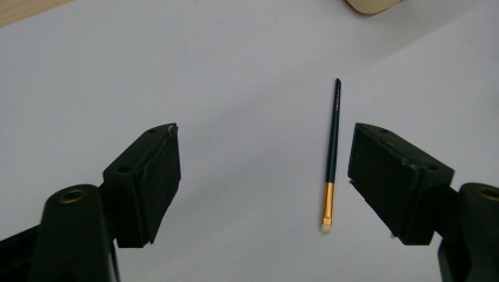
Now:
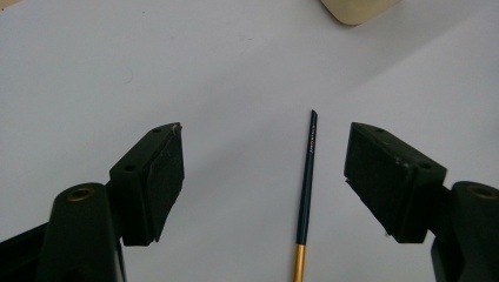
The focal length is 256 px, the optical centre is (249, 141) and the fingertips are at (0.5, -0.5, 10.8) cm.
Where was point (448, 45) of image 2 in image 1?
[451, 34]
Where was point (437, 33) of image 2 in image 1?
[440, 24]
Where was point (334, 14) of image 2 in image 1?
[353, 5]
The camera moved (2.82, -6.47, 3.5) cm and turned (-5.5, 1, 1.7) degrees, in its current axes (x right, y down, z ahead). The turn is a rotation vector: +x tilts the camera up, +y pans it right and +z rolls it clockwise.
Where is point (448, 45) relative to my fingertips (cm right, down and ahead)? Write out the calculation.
Match in image 1: (451, 34)
Lens distortion: small
Corrected for the turn = (451, 34) rotated by (5.5, -1, -1.7) degrees = (449, -1)
Shift in y = -1 - 45 = -46 px
Pixels from centre = -1 - 141 = -142 px
Depth = (focal length * move down - pixels from centre * move ahead) / shift = (256 * (-6.47) - (-142) * 3.5) / (-46) = (-1656.32 - (-497)) / (-46) = -1159.32 / (-46) = 25.2 cm
Right of the camera: about 19.8 cm
Down from the camera: about -9.6 cm
From the fingertips = (right, down, depth) - fingertips = (19.8, -9.6, 25.2) - (0.5, -0.5, 10.8) = (19.3, -9.1, 14.4) cm
If I closed now, would that point be between the fingertips? no
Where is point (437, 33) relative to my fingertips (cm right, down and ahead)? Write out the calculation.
Match in image 1: (440, 24)
Lens distortion: small
Corrected for the turn = (440, 24) rotated by (5.5, -1, -1.7) degrees = (439, -11)
Shift in y = -11 - 33 = -44 px
Pixels from centre = -11 - 141 = -152 px
Depth = (focal length * move down - pixels from centre * move ahead) / shift = (256 * (-6.47) - (-152) * 3.5) / (-44) = (-1656.32 - (-532)) / (-44) = -1124.32 / (-44) = 25.6 cm
Right of the camera: about 18.9 cm
Down from the camera: about -11.0 cm
From the fingertips = (right, down, depth) - fingertips = (18.9, -11.0, 25.6) - (0.5, -0.5, 10.8) = (18.4, -10.5, 14.8) cm
If I closed now, would that point be between the fingertips? no
